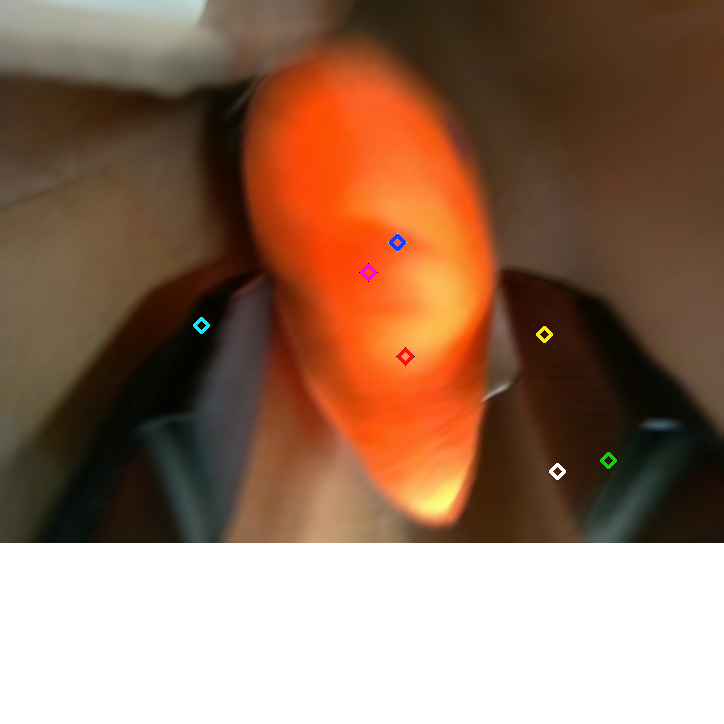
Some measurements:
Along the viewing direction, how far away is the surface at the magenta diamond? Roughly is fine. approximately 8 cm
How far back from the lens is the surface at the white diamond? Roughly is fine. approximately 8 cm
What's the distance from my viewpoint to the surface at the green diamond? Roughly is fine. approximately 7 cm
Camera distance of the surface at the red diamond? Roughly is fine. approximately 8 cm
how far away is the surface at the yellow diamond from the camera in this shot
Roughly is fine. approximately 8 cm
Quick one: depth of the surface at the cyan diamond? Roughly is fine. approximately 7 cm
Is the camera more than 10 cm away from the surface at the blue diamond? no
